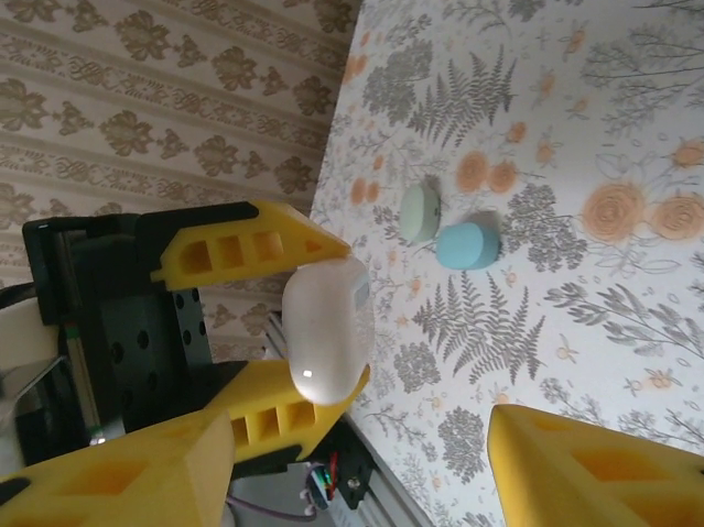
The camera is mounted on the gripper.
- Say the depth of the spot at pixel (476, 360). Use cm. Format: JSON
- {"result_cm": 37.5}
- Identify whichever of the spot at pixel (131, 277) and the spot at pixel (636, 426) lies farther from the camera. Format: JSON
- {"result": "spot at pixel (636, 426)"}
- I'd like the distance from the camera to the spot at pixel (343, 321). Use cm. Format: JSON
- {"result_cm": 13.3}
